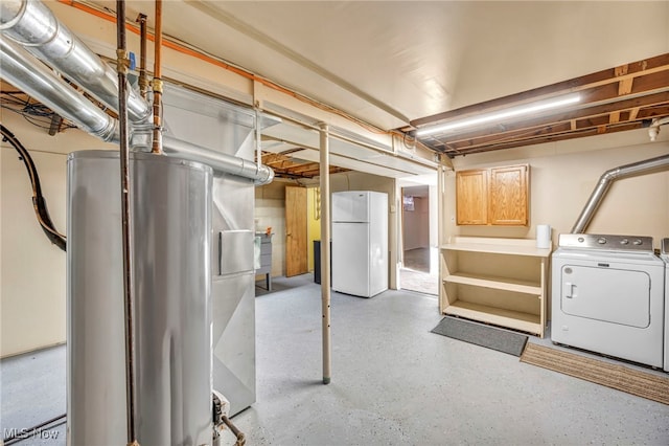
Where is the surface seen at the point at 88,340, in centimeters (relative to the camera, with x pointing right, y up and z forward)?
(-73, -35, 79)

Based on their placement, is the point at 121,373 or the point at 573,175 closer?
the point at 121,373

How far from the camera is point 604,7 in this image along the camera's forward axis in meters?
1.19

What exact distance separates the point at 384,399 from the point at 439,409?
16.1 inches

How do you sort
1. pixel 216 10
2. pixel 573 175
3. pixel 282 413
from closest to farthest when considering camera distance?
pixel 216 10, pixel 282 413, pixel 573 175

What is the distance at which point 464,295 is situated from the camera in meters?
4.26

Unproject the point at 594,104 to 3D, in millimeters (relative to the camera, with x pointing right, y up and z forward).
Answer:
(2222, 1015, 2289)

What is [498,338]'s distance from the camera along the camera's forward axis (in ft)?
10.3

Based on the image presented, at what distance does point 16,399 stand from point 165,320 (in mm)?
2555

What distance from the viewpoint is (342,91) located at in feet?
6.48

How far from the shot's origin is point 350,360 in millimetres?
2682

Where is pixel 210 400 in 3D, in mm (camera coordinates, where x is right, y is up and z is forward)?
(-458, -656, 990)

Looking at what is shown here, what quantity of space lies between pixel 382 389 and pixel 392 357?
55 centimetres

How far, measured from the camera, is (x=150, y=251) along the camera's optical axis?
83cm

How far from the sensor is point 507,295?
3.87 meters

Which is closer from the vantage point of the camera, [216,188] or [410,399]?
[216,188]

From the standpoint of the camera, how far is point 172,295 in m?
0.86

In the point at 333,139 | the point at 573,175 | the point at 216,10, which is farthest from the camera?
the point at 573,175

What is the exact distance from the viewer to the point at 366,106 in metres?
2.24

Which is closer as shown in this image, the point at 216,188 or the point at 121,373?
the point at 121,373

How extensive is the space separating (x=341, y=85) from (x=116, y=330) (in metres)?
1.82

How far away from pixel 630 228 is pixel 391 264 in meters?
3.24

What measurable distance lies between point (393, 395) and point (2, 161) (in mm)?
4304
